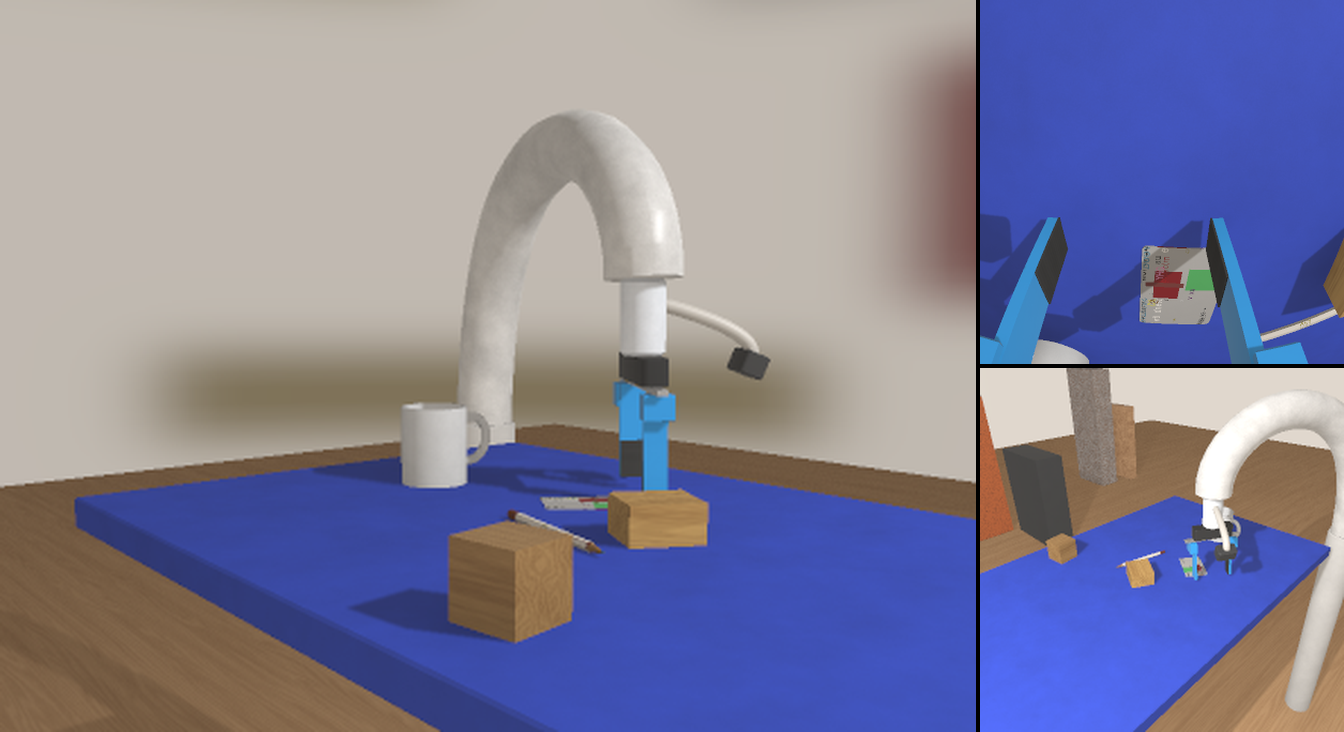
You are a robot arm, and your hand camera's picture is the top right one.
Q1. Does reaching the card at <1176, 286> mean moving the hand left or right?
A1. right

